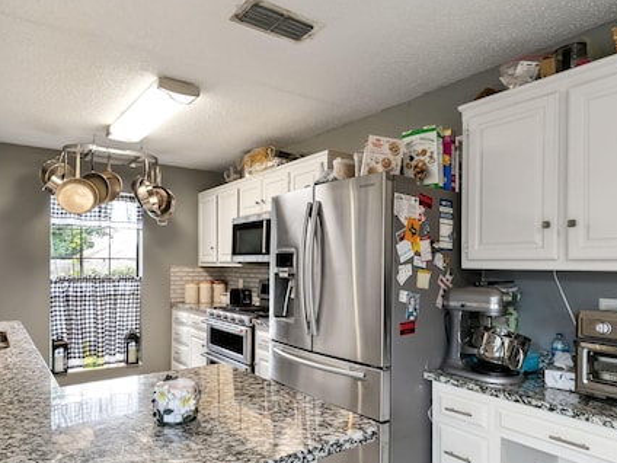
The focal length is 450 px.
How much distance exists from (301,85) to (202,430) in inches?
89.1

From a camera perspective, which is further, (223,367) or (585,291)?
(585,291)

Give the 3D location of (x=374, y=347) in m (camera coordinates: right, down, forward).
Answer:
(0.31, 0.57, 2.19)

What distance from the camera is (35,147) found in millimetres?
4125

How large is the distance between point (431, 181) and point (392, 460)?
145 centimetres

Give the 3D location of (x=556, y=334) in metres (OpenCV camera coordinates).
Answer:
(1.22, 0.52, 2.33)

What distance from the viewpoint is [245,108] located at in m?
3.25

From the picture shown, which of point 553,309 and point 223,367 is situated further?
point 553,309

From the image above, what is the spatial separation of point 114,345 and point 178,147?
2174 mm

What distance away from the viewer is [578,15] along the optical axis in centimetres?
221

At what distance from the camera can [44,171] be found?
3696mm

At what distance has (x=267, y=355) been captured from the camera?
3.26m

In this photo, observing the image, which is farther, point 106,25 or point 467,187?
point 467,187

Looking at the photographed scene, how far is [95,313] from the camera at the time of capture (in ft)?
14.4

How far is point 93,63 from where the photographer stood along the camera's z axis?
8.02 ft

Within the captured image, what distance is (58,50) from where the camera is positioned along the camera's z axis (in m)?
2.29

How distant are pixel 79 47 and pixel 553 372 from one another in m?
2.76

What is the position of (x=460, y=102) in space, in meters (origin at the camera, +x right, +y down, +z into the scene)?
(0.90, -0.77, 2.86)

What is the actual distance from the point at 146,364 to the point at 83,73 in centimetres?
318

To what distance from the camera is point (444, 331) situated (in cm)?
241

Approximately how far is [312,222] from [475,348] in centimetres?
107
